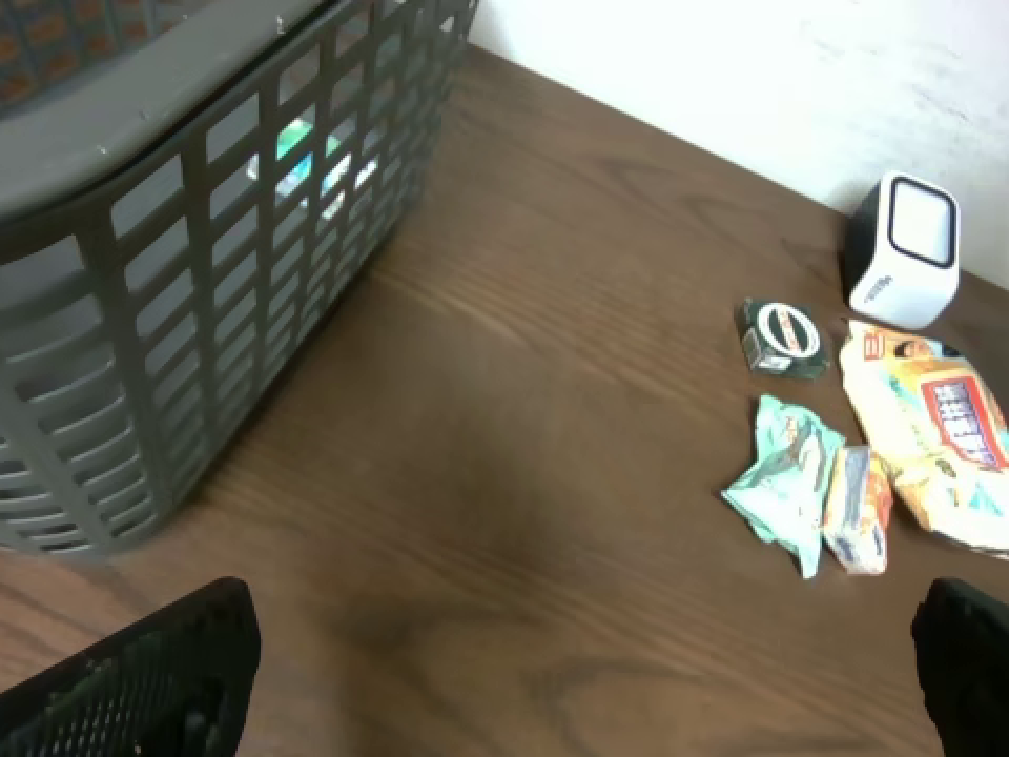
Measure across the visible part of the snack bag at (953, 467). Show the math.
Real size ~ 19.4 cm
Opposite edges: (891, 331), (992, 553)
Apparent size = sqrt((992 - 891)**2 + (553 - 331)**2) = 244 px
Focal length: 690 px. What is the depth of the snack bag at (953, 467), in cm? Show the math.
Depth = focal length * real size / apparent size = 690 * 19.4 / 244 = 54.9 cm
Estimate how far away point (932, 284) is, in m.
0.61
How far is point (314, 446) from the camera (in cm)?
39.9
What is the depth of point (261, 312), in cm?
29.3
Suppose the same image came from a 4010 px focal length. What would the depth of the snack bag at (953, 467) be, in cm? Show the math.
Depth = focal length * real size / apparent size = 4010 * 19.4 / 244 = 318.8 cm
